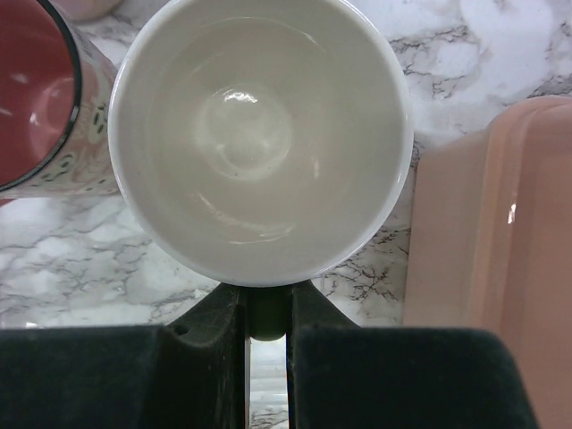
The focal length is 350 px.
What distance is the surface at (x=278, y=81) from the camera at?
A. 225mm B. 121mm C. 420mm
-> B
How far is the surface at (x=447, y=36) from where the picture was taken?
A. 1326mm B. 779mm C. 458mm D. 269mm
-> D
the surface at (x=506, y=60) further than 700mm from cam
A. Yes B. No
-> B
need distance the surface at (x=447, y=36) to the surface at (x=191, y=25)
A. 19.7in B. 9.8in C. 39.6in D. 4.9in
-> B
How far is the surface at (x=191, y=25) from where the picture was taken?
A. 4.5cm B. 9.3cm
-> B
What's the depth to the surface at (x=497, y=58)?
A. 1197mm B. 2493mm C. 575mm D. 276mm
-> D
